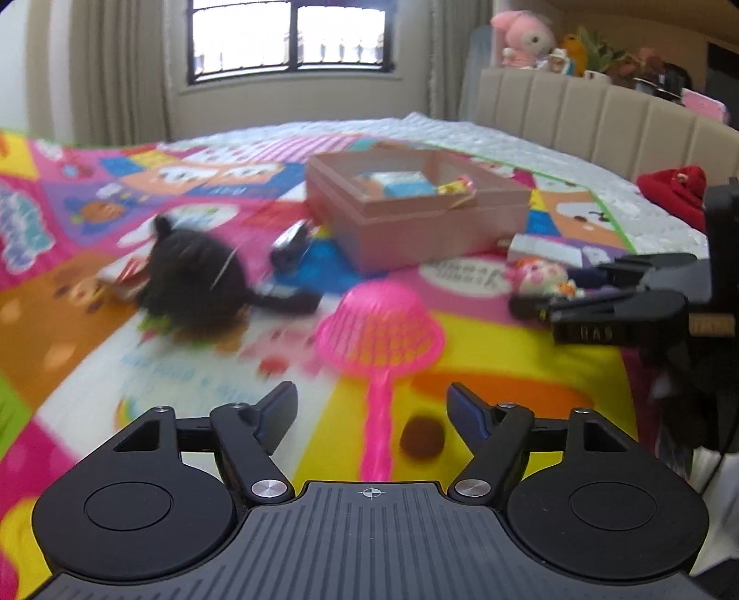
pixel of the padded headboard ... (601, 120)
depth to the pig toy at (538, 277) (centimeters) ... 23.8
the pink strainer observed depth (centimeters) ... 19.4
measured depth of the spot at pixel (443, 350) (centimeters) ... 21.0
